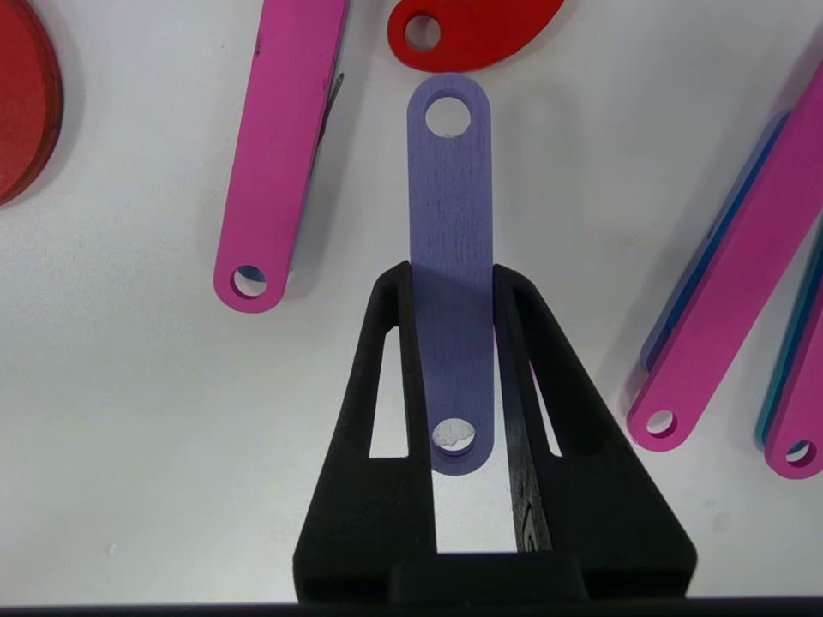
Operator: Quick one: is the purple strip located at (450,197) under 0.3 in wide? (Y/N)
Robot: N.
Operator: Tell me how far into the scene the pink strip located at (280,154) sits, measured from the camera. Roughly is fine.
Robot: 6 in.
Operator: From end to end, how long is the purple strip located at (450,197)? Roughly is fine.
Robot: 4 in.
